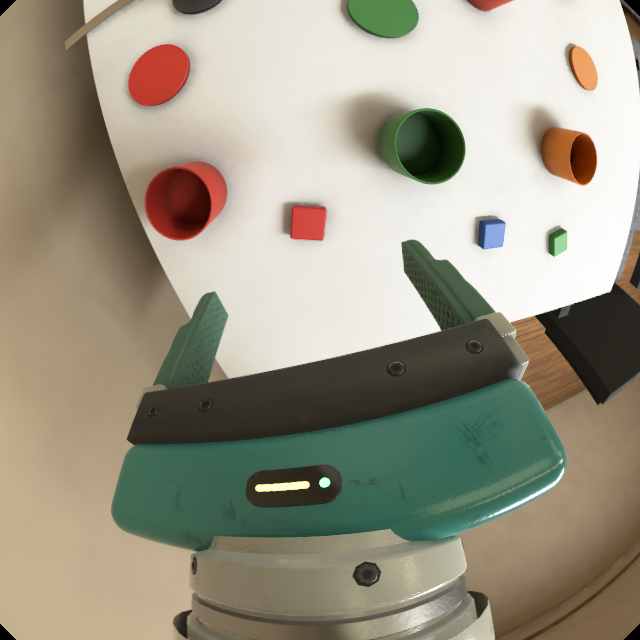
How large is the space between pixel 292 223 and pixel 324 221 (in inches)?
1.24

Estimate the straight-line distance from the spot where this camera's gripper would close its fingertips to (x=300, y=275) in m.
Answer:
0.152

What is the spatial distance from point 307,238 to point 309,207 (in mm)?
32

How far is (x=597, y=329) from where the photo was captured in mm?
619

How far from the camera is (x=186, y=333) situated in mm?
120

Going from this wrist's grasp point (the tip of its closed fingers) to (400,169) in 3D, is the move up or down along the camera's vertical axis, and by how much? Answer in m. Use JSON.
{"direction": "up", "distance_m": 0.104}

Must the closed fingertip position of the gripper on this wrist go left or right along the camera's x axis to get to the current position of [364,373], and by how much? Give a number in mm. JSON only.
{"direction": "right", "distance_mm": 17}

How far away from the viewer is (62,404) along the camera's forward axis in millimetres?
276

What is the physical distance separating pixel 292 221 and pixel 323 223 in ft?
0.100

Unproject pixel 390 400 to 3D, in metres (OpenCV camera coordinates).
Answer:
(0.015, 0.017, 0.054)

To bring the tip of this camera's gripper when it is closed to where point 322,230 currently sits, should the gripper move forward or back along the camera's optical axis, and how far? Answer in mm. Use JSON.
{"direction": "forward", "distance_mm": 103}

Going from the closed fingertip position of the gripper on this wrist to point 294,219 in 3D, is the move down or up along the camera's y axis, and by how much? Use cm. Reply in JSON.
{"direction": "up", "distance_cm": 7.4}

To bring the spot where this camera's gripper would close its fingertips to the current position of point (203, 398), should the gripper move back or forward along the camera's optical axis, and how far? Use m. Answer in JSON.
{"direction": "back", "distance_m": 0.084}

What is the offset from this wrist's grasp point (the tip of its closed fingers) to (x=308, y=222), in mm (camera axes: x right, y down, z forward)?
(-5, -72, 97)

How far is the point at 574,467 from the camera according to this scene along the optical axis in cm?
196.1

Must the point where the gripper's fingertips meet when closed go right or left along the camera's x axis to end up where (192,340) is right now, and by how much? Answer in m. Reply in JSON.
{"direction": "left", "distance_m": 0.054}

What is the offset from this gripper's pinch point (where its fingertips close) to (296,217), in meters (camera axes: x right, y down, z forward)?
(-0.016, -0.076, 0.093)

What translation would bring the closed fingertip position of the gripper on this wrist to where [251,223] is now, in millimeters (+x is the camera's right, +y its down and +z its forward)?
(-64, -77, 107)

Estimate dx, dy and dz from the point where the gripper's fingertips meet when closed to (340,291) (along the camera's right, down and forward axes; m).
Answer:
(0.031, -0.011, 0.166)

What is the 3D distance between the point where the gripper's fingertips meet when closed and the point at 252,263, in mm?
157
